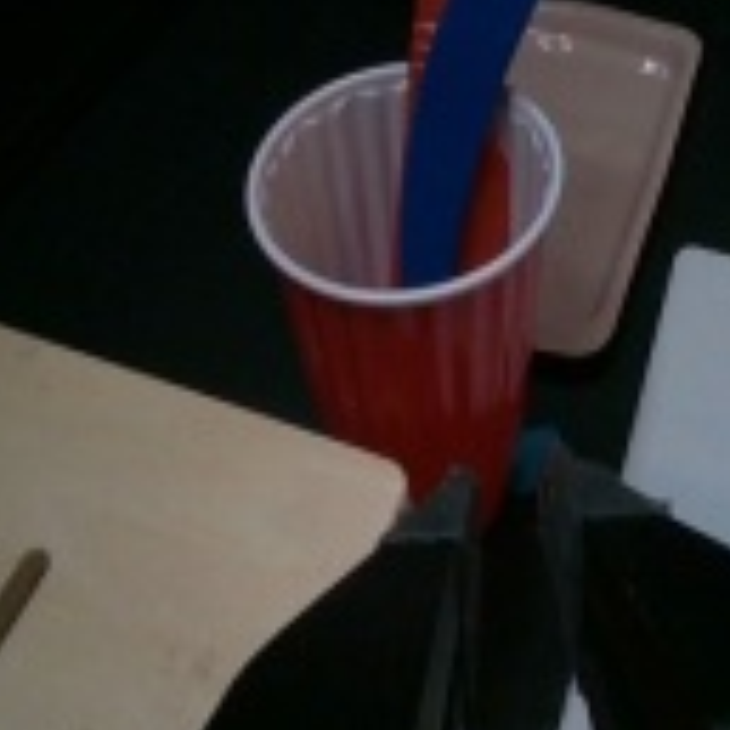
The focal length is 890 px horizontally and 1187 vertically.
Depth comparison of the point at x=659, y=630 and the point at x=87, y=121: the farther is the point at x=87, y=121.
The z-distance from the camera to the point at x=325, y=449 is 8 inches.
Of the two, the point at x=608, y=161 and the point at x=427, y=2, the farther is the point at x=608, y=161.
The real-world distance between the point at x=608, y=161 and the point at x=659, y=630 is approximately 14 inches.
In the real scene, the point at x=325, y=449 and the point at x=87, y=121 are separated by 14 inches, point to point.
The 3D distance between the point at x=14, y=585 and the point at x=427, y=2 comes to 7 inches.
